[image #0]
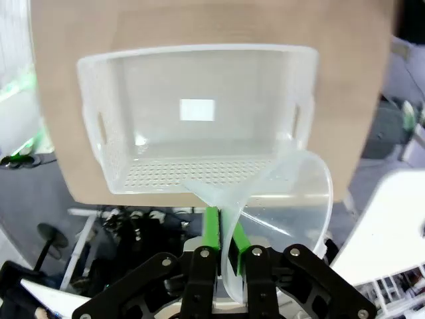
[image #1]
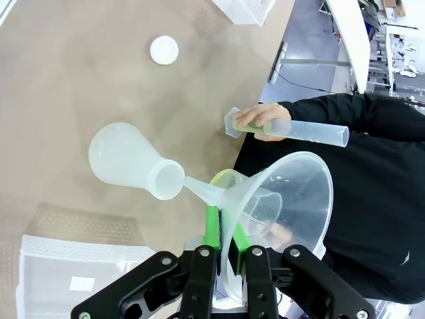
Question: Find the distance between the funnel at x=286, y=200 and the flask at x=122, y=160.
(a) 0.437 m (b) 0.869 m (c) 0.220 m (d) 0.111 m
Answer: (c)

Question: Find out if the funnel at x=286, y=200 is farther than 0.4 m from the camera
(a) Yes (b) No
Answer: (b)

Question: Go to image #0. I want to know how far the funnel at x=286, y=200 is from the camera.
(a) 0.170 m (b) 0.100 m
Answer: (a)

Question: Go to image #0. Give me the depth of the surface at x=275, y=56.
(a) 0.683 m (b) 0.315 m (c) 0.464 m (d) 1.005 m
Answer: (b)

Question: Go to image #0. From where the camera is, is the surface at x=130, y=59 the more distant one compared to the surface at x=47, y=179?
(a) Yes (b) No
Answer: (b)

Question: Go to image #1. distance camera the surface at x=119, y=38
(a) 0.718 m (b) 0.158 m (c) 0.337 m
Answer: (c)

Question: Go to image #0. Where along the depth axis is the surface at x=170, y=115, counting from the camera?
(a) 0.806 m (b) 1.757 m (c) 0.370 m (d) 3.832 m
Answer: (c)

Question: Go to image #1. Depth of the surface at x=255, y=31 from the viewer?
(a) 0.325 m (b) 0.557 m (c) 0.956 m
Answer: (b)

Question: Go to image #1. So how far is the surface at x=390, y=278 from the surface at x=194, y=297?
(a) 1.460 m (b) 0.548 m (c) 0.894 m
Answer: (b)

